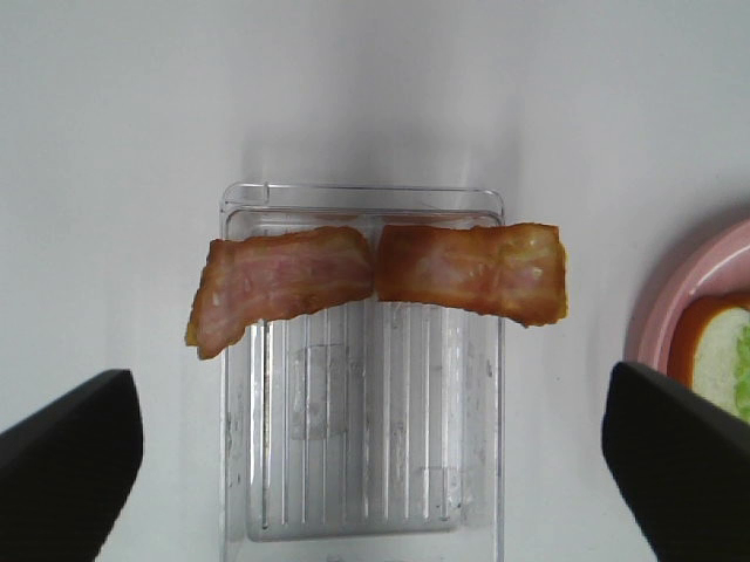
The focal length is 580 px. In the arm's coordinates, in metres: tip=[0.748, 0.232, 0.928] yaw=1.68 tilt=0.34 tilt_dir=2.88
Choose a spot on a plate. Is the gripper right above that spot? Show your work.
Plate: pixel (717, 269)
Going straight down, the gripper lands at: (320, 295)
Gap right in the image ≈ 0.226 m
Gap up in the image ≈ 0.015 m
Image right, in the arm's axes = (cos(yaw), sin(yaw)) = (cos(1.68), sin(1.68)) = (-0.109, 0.994)
Image up, in the arm's axes = (-sin(yaw), cos(yaw)) = (-0.994, -0.109)
Move = gap right × image right + gap up × image up = 0.226 × (-0.109, 0.994) + 0.015 × (-0.994, -0.109) = (-0.040, 0.223) m
Goal = tip + move = (0.748, 0.232) + (-0.040, 0.223) = (0.708, 0.455) m
Distance to move = √((-0.040)² + 0.223²) = 0.227 m
Lined up (within 0.02 m)? 0.227 ≥ 0.02, so no
